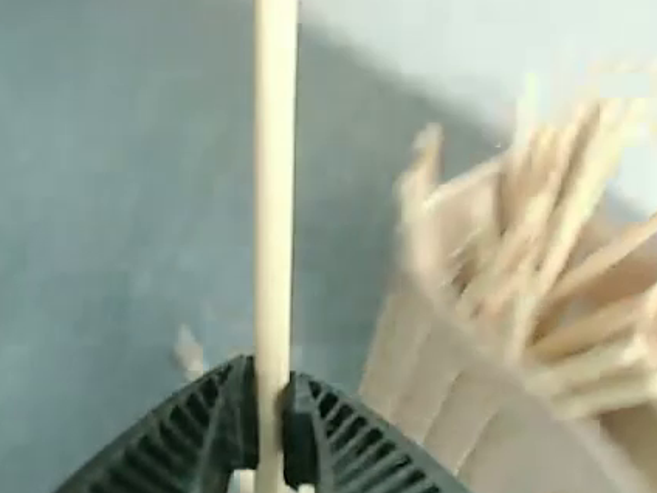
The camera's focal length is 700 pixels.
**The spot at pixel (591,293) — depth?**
Depth: 24.9 cm.

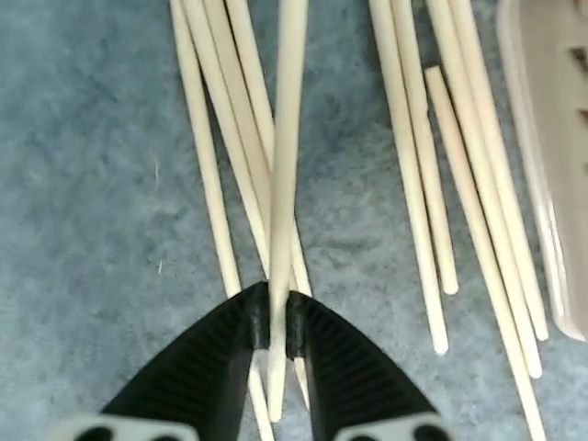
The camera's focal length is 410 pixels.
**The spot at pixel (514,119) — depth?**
Depth: 13.7 cm.

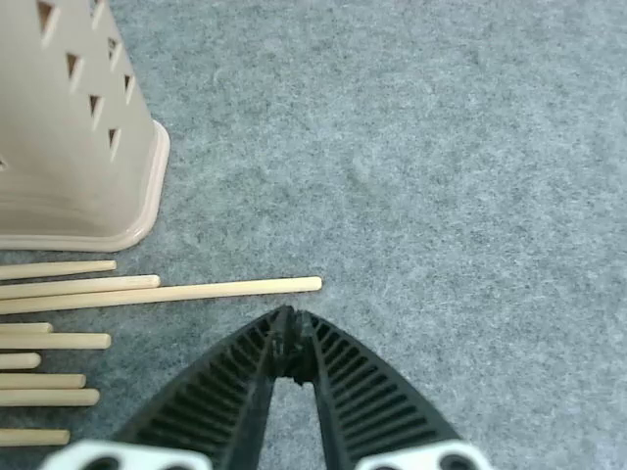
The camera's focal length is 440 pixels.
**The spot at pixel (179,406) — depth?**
Depth: 8.7 cm.

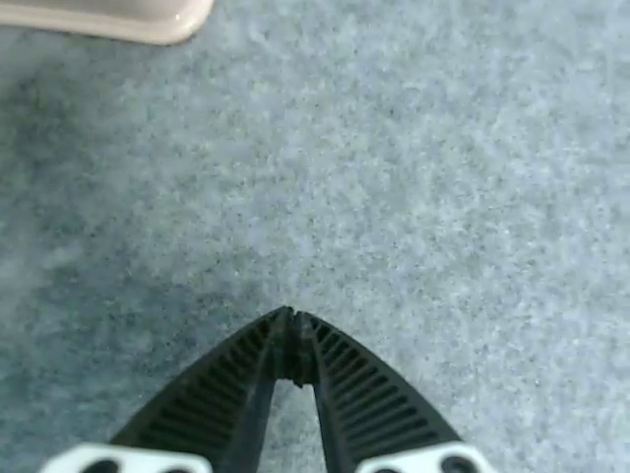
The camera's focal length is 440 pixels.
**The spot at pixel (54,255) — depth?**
Depth: 13.8 cm.

